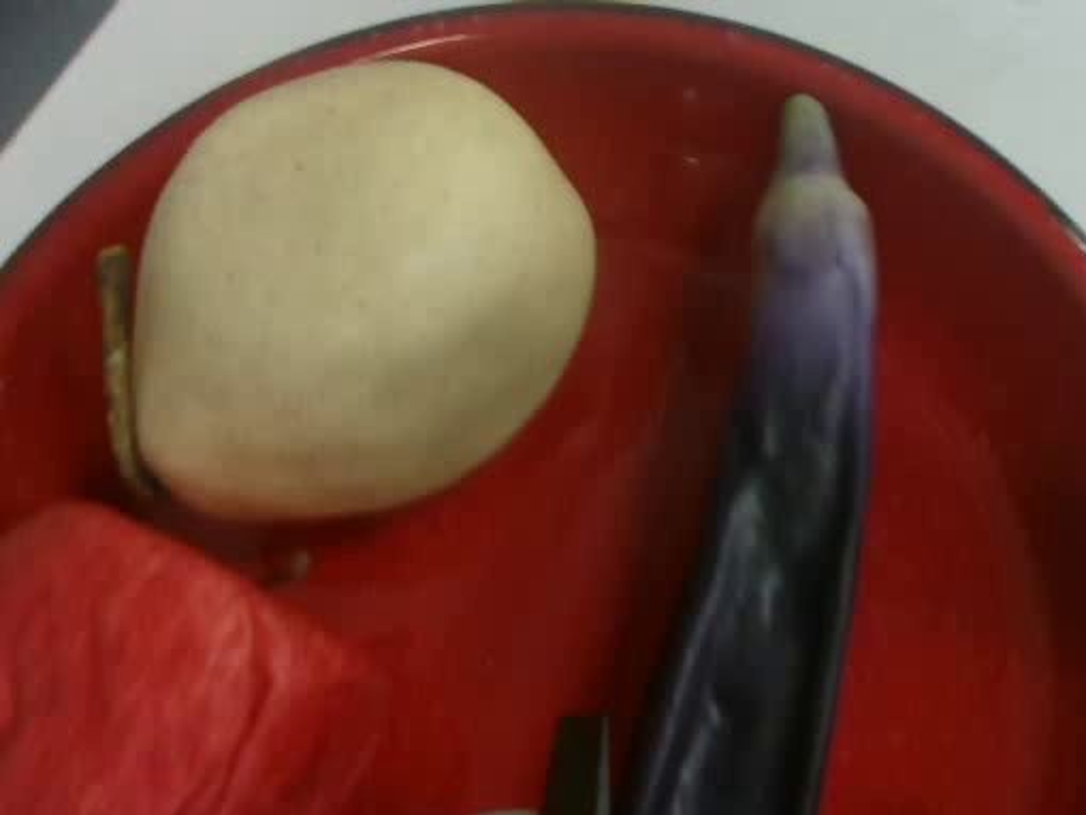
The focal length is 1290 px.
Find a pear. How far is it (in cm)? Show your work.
Pixel: (350, 276)
Opposite edges: (100, 309), (594, 271)
Size in pixels = sqrt((594 - 100)^2 + (309 - 271)^2) = 495 px
Physical size: about 8.6 cm
Distance = focal length * physical size / size in pixels = 1290 * 8.6 / 495 = 22.4 cm
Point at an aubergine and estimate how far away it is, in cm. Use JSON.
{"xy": [769, 555], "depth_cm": 23.6}
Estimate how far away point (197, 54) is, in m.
0.289
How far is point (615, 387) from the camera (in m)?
0.270
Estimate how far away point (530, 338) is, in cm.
23.4
